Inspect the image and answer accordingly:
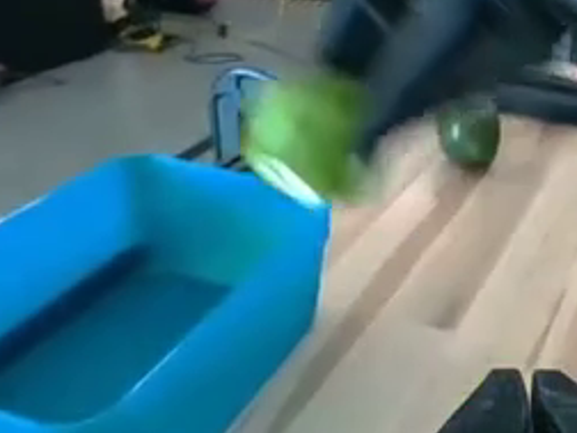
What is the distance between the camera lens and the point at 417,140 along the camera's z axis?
1.982ft

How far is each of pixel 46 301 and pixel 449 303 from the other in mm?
201

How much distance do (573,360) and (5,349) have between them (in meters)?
0.27

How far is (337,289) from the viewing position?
420 millimetres

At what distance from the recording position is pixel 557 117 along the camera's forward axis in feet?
2.10

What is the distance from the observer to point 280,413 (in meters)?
0.34

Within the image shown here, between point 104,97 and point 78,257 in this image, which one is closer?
point 78,257

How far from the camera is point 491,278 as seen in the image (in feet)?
1.38

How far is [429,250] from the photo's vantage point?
45.3cm

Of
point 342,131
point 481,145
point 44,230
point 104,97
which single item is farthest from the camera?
point 104,97

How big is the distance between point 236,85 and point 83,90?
300.1cm

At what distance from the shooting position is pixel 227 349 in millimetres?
304

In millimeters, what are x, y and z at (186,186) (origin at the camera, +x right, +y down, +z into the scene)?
(-51, -15, 417)

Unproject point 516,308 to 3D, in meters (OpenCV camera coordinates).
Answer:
(0.125, 0.050, 0.393)

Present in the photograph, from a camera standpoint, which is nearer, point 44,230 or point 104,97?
point 44,230

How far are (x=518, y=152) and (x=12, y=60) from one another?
3405mm

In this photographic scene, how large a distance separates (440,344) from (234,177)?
0.446 feet

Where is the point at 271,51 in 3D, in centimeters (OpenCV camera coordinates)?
(-6.2, -82.4, 393.3)

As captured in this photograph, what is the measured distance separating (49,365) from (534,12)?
0.888 feet

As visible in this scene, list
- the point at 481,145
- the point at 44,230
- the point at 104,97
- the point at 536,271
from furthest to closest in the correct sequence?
the point at 104,97, the point at 481,145, the point at 536,271, the point at 44,230

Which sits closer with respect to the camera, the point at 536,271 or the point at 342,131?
the point at 342,131

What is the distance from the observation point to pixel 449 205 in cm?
50.5

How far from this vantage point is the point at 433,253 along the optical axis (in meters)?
0.45
